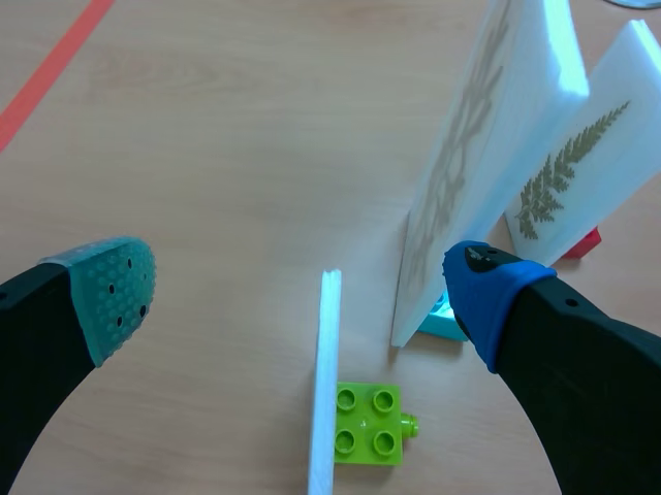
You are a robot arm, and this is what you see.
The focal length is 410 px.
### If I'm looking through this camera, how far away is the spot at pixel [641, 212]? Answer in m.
0.247m

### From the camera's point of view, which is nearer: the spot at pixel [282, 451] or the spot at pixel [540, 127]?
the spot at pixel [540, 127]

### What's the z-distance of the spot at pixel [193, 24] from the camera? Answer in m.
0.336m

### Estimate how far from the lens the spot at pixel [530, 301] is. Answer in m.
0.083m

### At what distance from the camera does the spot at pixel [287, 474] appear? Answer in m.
0.175m

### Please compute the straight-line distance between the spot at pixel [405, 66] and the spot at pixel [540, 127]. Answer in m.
0.257m

